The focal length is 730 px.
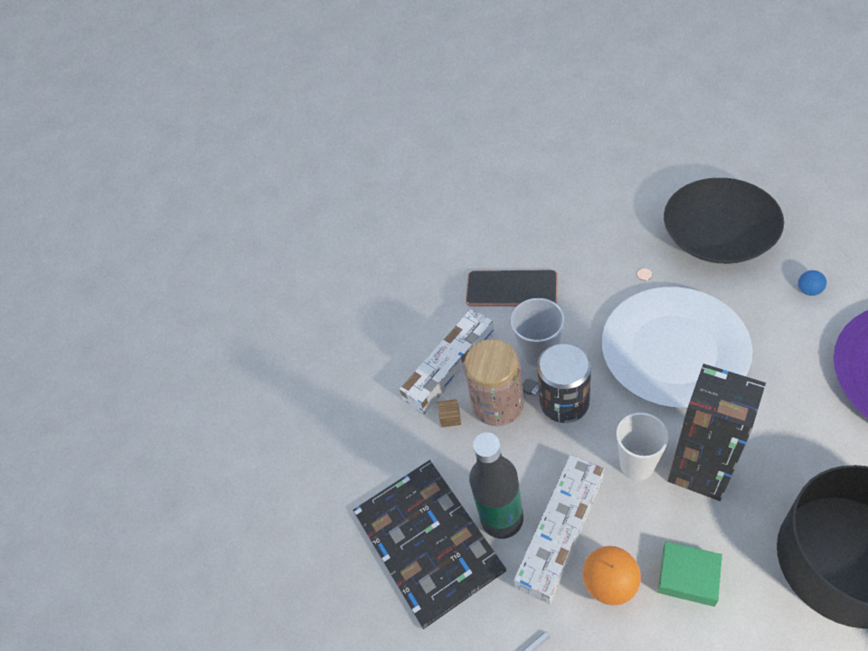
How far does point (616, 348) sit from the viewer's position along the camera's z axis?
1.13 metres

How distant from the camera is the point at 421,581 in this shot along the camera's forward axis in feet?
3.19

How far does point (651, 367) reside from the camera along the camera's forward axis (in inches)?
43.76

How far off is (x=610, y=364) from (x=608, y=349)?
0.03 metres

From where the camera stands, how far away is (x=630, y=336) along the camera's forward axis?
3.759 feet

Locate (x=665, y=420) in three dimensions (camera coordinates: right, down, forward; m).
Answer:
(0.336, 0.138, 1.063)

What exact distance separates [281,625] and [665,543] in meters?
0.52

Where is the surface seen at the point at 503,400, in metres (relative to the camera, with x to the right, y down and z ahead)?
(0.097, 0.105, 1.031)

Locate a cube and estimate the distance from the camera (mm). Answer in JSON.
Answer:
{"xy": [448, 413], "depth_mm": 1090}

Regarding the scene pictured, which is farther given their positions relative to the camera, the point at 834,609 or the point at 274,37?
the point at 274,37

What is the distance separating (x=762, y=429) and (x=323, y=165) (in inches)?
37.50

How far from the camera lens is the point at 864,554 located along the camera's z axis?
0.92 metres

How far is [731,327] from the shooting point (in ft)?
3.67

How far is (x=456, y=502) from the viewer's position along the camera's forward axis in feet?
3.38

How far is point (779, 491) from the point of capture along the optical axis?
98.1 cm

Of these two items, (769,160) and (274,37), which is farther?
(274,37)

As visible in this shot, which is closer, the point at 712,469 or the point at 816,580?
the point at 816,580

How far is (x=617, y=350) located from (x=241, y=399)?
0.60 meters

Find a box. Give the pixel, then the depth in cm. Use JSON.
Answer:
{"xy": [445, 362], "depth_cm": 113.5}
